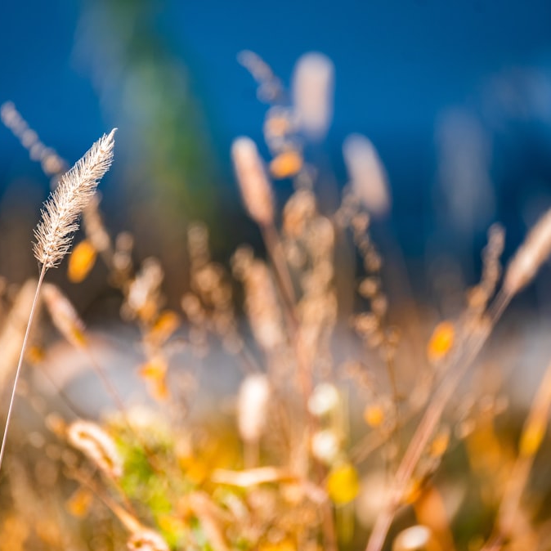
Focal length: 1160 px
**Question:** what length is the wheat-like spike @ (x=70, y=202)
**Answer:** I'd guess 2.4 in.

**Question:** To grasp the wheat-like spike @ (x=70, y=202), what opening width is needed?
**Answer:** Maybe 0.5 in.

